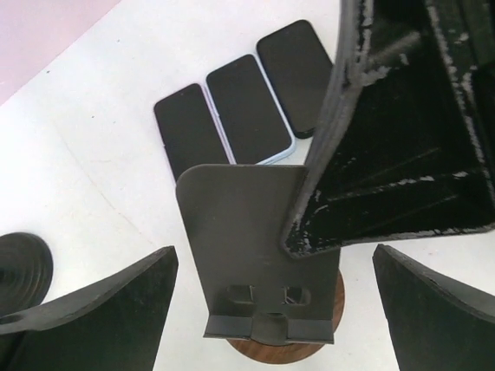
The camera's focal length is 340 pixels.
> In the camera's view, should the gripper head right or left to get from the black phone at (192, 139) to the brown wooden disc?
right
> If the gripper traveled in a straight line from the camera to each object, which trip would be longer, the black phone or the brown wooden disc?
the black phone
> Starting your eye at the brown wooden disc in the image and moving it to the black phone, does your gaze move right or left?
left
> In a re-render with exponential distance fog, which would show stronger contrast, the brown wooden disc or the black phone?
the brown wooden disc
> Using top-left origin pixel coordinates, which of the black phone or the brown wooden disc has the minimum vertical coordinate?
the black phone
